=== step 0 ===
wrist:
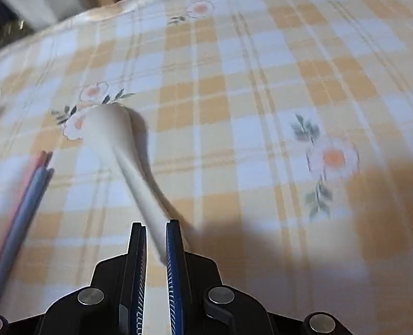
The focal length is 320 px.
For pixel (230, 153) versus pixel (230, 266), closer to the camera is pixel (230, 266).
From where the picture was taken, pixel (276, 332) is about 74 millimetres away.
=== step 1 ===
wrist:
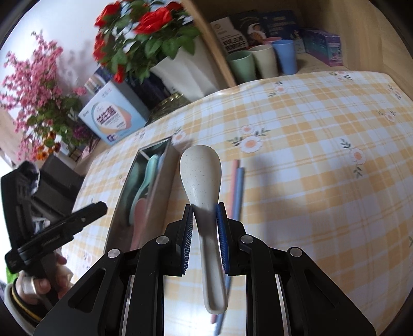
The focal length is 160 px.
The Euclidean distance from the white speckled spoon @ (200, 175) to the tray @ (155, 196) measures 112 millimetres.
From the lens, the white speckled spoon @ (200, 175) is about 141 millimetres away.
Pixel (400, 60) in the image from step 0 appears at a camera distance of 208 millimetres.
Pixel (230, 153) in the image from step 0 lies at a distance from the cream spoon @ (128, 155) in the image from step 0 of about 64 millimetres.
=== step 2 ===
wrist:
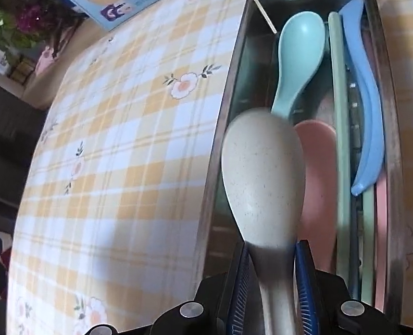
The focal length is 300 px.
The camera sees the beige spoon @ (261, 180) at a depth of 125 millimetres.
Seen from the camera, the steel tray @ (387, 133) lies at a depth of 108 millimetres.
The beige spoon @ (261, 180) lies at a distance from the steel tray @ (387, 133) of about 58 millimetres.
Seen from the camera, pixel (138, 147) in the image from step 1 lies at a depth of 436 millimetres.
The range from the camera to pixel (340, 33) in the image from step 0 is 241 millimetres.
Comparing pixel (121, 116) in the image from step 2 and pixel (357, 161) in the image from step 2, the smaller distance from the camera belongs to pixel (357, 161) in the image from step 2.
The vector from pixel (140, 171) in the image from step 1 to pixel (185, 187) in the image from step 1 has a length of 209 millimetres.
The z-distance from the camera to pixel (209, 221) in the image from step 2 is 146 millimetres.
